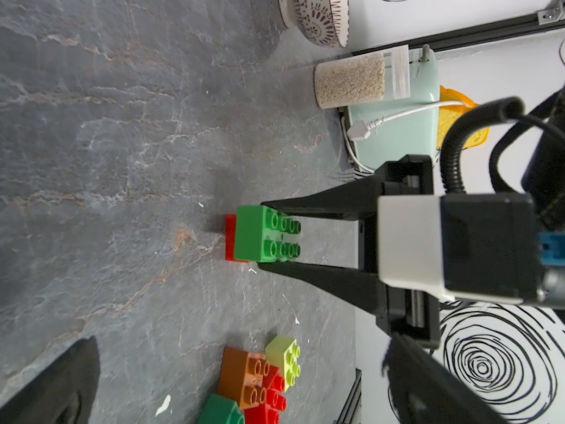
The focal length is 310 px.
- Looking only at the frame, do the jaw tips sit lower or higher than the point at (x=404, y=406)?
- higher
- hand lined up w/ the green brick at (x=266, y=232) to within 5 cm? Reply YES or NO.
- YES
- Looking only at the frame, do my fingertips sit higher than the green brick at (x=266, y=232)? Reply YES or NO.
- NO
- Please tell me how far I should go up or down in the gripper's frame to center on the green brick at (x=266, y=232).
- 2.9 cm down
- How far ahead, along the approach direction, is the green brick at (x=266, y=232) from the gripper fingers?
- 9.4 cm
